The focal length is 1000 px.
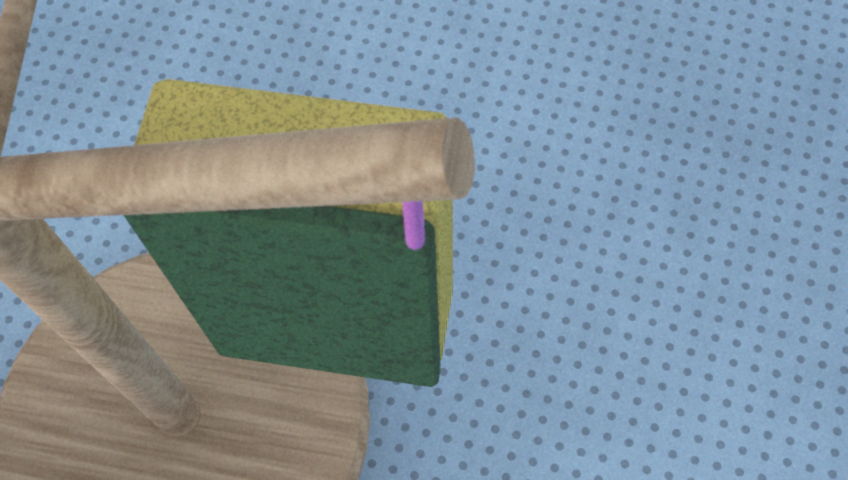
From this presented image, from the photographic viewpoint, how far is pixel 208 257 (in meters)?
0.21

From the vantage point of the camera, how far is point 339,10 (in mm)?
468

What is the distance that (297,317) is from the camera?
24.1 centimetres

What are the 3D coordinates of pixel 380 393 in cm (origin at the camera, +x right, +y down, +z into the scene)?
(-1.7, 6.0, 39.2)

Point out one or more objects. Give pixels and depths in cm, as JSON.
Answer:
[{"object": "sponge", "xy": [301, 258], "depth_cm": 20.6}]

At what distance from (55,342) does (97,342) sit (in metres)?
0.12

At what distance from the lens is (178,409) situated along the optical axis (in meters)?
0.35

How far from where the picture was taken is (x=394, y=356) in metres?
0.26

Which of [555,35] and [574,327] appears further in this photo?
[555,35]

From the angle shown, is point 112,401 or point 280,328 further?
point 112,401

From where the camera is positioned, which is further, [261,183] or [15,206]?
[15,206]

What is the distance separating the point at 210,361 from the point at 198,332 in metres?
0.01

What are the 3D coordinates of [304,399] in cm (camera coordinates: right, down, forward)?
(-4.5, 6.0, 37.7)

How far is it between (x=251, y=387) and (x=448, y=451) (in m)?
0.08

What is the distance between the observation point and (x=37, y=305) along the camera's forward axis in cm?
24.7

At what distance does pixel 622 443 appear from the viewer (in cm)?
38.2

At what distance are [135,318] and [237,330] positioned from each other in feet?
0.49

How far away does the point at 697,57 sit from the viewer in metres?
0.45
